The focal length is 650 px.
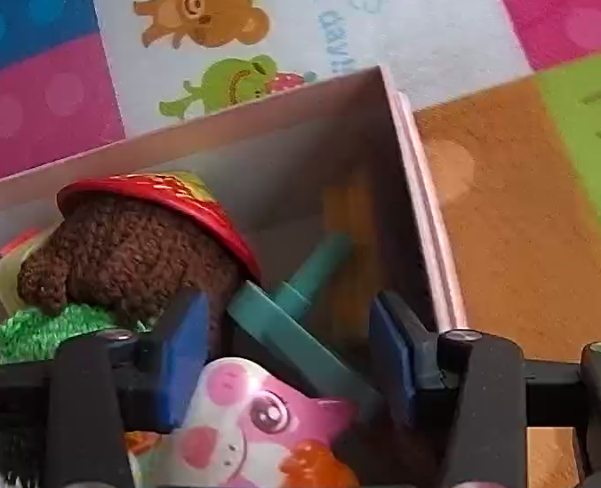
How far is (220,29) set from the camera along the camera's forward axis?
318 millimetres

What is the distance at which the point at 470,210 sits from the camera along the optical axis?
0.252 metres

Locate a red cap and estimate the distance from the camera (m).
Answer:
(169, 191), 0.205 m

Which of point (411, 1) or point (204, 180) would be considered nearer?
point (204, 180)

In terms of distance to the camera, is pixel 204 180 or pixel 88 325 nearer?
pixel 88 325

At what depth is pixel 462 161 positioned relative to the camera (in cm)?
26.7

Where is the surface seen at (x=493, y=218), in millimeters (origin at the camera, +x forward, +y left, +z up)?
(247, -74, 9)

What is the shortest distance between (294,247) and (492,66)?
0.127 metres

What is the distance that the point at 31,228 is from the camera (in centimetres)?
24.4

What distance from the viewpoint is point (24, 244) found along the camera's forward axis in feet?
0.773

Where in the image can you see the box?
[412,143]

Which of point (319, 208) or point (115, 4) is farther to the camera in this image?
point (115, 4)

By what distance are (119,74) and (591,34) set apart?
236 mm

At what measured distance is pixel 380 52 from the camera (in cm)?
30.5

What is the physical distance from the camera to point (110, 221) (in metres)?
0.204

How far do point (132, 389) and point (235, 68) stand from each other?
24.9 cm

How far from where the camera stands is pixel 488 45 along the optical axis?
28.9cm

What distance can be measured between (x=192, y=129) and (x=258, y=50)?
102 mm

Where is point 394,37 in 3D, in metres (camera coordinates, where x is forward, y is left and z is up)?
(0.303, -0.045, 0.097)
